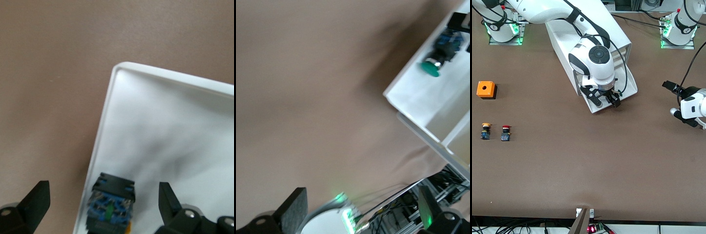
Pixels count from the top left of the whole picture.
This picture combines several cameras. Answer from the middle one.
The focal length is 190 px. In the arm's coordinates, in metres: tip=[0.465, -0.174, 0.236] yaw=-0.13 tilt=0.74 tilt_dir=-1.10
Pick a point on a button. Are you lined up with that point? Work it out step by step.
Button: pixel (440, 51)
Spot straight below the gripper: (306, 79)
Error right in the image ≈ 0.227 m
Error up in the image ≈ 0.033 m
Image right, in the arm's axes = (cos(yaw), sin(yaw)) = (cos(-0.13), sin(-0.13)) = (0.992, -0.130)
Image up, in the arm's axes = (-sin(yaw), cos(yaw)) = (0.130, 0.992)
Move = error right × image right + error up × image up = 0.227 × (0.992, -0.130) + 0.033 × (0.130, 0.992) = (0.229, 0.003) m
Goal = tip + move = (0.465, -0.174) + (0.229, 0.003) = (0.694, -0.171) m
Distance to move = √(0.229² + 0.003²) = 0.229 m
Lined up (within 0.02 m)? 0.229 ≥ 0.02, so no
